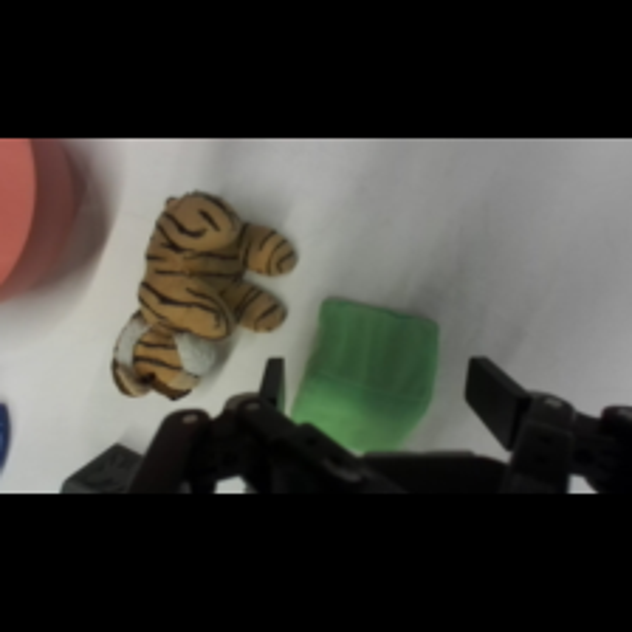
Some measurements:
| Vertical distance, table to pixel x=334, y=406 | 4.7cm |
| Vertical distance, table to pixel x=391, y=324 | 2.0cm |
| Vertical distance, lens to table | 24.3cm |
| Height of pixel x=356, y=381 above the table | 4.6cm |
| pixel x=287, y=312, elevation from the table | 0.0cm |
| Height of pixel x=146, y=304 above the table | 5.4cm |
